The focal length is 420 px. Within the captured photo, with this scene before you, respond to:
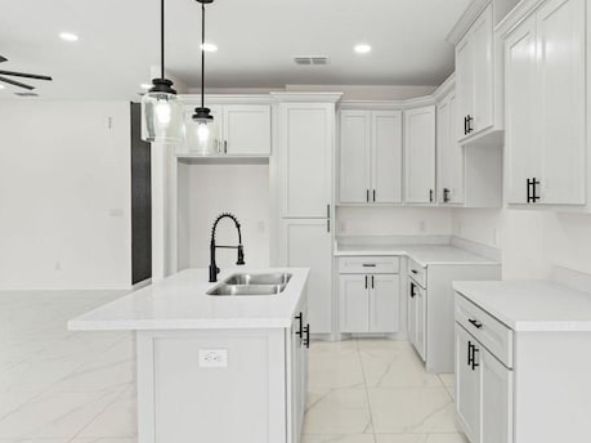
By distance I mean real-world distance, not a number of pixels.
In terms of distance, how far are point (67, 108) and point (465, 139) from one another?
5.78 m

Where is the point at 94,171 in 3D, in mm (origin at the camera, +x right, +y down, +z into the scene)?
(-2885, -735, 6459)

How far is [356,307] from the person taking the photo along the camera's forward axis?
4218mm

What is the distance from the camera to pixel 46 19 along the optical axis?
136 inches

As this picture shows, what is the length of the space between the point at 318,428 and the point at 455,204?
2111 millimetres

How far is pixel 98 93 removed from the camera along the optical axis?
592cm

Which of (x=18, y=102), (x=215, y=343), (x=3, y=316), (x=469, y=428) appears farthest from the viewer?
(x=18, y=102)

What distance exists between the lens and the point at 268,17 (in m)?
3.13

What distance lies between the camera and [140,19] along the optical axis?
10.8ft

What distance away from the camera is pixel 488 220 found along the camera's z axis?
349 cm

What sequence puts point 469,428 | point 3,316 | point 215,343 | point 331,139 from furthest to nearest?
1. point 3,316
2. point 331,139
3. point 469,428
4. point 215,343

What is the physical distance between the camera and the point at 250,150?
4462 millimetres

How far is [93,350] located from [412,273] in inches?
121

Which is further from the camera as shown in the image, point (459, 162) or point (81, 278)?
point (81, 278)

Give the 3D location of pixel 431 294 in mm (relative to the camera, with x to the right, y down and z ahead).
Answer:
(1124, 594, 3364)

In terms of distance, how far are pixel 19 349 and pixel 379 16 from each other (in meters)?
4.36

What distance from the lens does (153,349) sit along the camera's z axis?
192 centimetres

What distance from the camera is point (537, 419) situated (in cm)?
168

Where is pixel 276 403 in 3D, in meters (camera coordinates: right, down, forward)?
(-0.08, 0.79, 1.89)

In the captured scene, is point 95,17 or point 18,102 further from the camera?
point 18,102

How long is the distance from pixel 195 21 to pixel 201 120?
46.7 inches

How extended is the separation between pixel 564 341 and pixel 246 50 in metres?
3.36

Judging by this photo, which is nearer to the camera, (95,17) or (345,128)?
(95,17)
